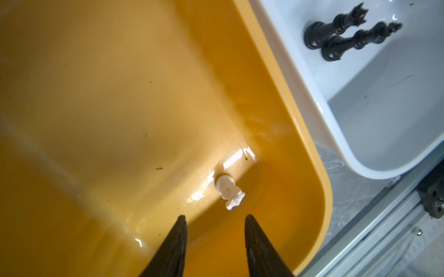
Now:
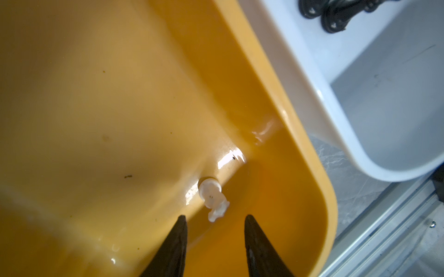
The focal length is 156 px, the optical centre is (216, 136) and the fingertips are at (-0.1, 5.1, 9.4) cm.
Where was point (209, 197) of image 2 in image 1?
[226, 189]
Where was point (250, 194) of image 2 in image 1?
[259, 190]
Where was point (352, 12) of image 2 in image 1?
[346, 47]
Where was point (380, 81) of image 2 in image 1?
[369, 101]
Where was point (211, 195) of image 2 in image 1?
[227, 187]
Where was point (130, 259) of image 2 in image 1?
[153, 243]
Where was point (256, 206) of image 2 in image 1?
[263, 202]
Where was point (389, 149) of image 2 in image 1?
[376, 155]
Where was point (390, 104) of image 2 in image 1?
[376, 120]
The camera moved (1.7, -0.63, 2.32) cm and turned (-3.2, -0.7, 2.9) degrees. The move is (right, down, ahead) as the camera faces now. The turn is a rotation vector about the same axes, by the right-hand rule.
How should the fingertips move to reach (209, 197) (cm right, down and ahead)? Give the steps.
Match in image 1: (226, 189)
Lens distortion: small
With the camera's turn undone = (226, 189) rotated by (3.2, 0.7, -2.9) degrees = (230, 179)
Shift in x = 230 - 209 = 21 px
Pixels from centre = 230 - 216 = 14 px
Depth = (focal length · move right - pixels from centre · move ahead) / shift = (156 · 1.7 - 14 · 2.32) / 21 = (265.2 - 32.48) / 21 = 232.72 / 21 = 11.1 cm
Right of the camera ≈ -0.5 cm
Down from the camera ≈ 4.0 cm
Offset = (right, down, depth) - fingertips = (-0.5, 4.0, 11.1) - (-0.1, 5.1, 9.4) = (-0.4, -1.1, 1.7) cm
Would closing now pinch that exact spot? no
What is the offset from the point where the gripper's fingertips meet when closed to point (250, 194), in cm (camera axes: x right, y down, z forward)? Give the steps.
Match in image 1: (259, 190)
Lens distortion: small
With the camera's turn undone = (259, 190) rotated by (3.2, 0.7, -2.9) degrees = (263, 178)
Shift in y = 178 - 194 = -16 px
Pixels from centre = 178 - 136 = 42 px
Depth = (focal length · move down - pixels from centre · move ahead) / shift = (156 · (-0.63) - 42 · 2.32) / (-16) = (-98.28 - 97.44) / (-16) = -195.72 / (-16) = 12.2 cm
Right of the camera ≈ 2.6 cm
Down from the camera ≈ 4.3 cm
Offset = (right, down, depth) - fingertips = (2.6, 4.3, 12.2) - (-0.1, 5.1, 9.4) = (2.7, -0.8, 2.8) cm
Would closing now pinch that exact spot? no
